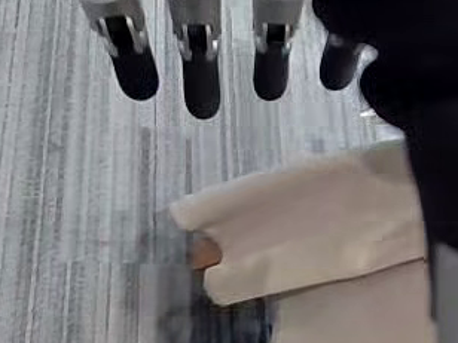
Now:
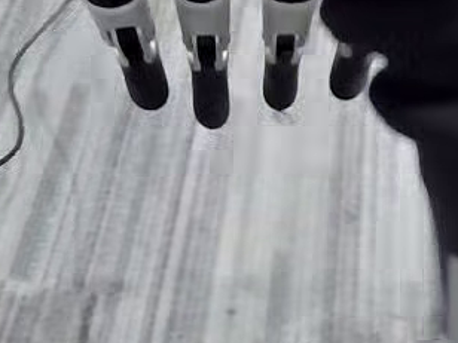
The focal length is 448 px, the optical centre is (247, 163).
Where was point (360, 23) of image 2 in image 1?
on the gripper
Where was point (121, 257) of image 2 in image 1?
out of view
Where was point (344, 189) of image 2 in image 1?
[48, 118]
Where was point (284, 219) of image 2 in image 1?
out of view
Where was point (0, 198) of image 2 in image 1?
out of view
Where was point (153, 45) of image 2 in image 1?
moved
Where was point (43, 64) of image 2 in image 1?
out of view
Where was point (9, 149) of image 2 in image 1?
out of view
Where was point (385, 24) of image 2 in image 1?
on the gripper
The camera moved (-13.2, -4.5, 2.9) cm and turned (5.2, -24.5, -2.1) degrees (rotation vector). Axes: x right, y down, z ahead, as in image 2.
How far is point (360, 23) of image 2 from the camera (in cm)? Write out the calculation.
Match in image 1: it moves with the camera, so can't triangulate
Depth ~ 6.1 cm
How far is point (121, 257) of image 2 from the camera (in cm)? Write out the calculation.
Match in image 1: out of view, so can't triangulate
Depth ~ 56.8 cm
